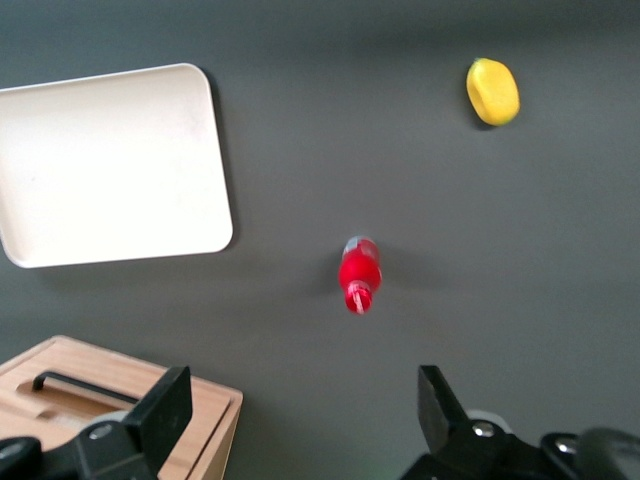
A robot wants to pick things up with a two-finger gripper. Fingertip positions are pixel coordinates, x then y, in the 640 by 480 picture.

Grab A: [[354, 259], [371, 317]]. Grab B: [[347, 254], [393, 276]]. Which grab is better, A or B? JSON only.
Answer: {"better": "A", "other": "misses"}

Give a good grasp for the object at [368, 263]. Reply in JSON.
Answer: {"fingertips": [[328, 299], [389, 285]]}

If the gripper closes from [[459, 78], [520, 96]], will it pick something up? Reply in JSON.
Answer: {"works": true}

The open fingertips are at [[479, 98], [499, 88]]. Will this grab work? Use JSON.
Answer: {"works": false, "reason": "too_narrow"}

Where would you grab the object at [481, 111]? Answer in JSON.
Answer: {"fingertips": [[483, 128], [495, 58]]}

